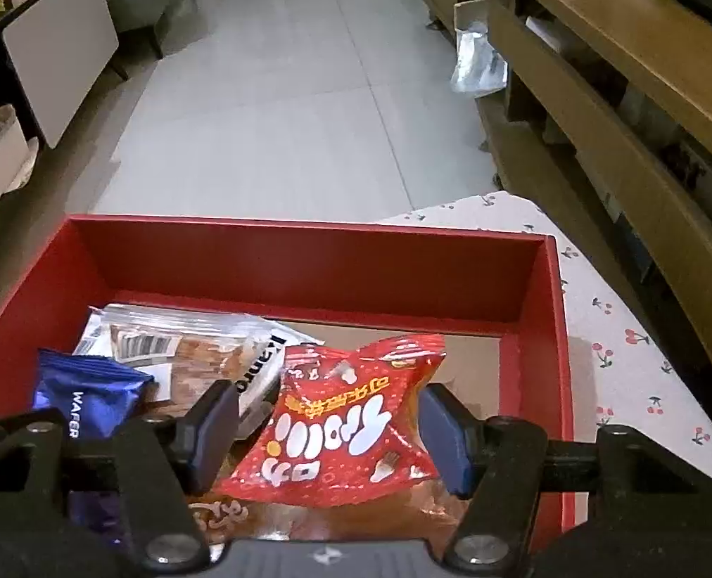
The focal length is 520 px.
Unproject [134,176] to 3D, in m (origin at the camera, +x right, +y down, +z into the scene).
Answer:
(-0.451, -0.229, 0.983)

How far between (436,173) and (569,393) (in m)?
0.744

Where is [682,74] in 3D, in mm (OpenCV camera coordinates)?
(219, -139, 276)

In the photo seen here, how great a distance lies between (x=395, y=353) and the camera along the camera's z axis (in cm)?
22.5

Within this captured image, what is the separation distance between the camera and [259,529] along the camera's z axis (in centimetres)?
22.0

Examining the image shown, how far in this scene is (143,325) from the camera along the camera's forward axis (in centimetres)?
25.3

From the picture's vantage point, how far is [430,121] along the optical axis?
101.9 cm

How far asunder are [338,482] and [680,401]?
210mm

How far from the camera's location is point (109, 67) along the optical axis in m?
1.449

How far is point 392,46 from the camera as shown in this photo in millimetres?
1320

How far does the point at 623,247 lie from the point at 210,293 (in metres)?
0.458

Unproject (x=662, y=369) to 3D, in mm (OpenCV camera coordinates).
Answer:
(184, 49, 274)

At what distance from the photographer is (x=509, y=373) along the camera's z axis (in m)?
0.278

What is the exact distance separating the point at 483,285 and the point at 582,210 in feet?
1.317

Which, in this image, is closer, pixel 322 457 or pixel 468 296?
pixel 322 457

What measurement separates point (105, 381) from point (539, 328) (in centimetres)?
21.0

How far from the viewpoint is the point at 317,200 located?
0.872 m

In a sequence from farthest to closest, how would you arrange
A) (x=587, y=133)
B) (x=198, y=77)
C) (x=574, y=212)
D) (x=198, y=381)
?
(x=198, y=77)
(x=574, y=212)
(x=587, y=133)
(x=198, y=381)

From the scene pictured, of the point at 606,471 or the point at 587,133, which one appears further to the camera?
the point at 587,133

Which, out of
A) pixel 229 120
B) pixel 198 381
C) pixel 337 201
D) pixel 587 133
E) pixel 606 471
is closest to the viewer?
pixel 606 471

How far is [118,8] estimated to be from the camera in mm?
1254

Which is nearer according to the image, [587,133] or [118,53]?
[587,133]

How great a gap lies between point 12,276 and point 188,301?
2.274 feet
